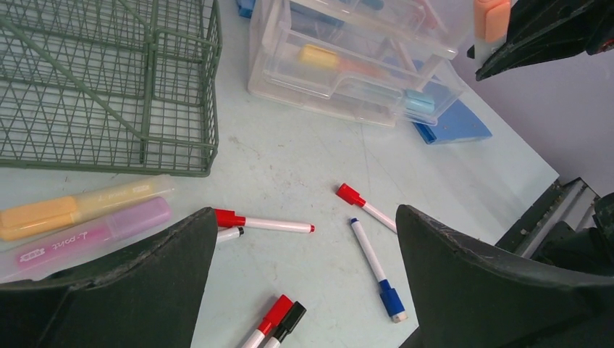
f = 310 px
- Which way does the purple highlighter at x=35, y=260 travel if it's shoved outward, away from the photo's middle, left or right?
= left
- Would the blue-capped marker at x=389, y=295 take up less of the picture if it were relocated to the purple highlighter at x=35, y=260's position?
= no
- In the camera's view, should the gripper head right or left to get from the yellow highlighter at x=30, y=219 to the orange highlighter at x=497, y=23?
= right
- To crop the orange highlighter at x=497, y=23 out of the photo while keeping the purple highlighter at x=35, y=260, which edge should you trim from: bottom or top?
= top
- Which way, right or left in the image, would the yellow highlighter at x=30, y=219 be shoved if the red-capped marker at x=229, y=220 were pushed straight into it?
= left
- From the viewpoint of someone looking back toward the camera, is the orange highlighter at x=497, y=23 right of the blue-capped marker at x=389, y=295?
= no
